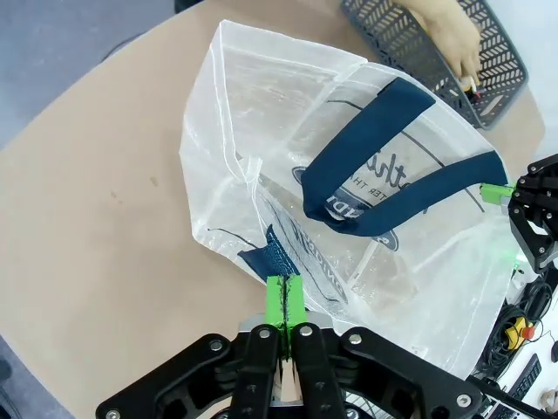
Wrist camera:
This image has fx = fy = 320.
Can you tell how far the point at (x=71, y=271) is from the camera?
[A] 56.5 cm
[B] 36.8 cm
B
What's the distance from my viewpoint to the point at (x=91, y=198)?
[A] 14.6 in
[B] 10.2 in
A
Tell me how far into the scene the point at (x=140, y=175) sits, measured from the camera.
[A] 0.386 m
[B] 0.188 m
A
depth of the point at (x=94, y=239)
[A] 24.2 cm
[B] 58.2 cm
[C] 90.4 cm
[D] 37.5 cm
D
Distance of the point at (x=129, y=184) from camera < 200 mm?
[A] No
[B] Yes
A
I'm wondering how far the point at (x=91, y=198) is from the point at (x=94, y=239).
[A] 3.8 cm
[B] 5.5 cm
B
